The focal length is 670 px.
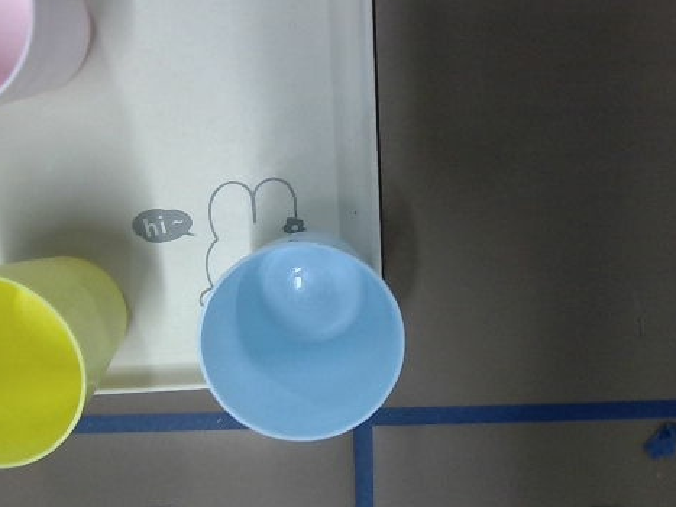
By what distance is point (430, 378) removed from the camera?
339 millimetres

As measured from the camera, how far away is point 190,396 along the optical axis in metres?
0.341

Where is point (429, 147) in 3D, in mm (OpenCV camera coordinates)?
(42, -49, 315)

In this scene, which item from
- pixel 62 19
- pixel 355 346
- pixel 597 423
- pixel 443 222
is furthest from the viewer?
pixel 597 423

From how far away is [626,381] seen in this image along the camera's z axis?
1.111 feet

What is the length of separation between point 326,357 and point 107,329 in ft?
0.317

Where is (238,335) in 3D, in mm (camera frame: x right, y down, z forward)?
(-43, 35, 286)

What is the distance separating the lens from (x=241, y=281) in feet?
0.926

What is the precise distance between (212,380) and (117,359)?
0.105m

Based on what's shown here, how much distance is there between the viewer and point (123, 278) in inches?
12.82

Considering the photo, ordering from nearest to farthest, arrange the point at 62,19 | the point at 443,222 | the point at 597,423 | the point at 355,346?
the point at 62,19
the point at 355,346
the point at 443,222
the point at 597,423

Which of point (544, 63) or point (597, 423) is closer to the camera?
point (544, 63)

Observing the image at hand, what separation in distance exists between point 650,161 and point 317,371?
0.601 feet

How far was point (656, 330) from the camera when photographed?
1.092 ft

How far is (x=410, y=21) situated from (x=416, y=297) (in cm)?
12.8

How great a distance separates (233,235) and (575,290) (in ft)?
0.553

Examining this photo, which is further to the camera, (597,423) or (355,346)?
(597,423)

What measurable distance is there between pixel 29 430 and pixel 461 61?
9.61 inches

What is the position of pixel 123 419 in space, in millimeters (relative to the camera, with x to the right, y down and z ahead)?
(-110, 85, 343)

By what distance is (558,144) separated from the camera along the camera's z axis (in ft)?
1.032

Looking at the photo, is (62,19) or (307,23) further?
(307,23)

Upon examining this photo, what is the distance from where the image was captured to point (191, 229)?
321 millimetres

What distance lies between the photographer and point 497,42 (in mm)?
305
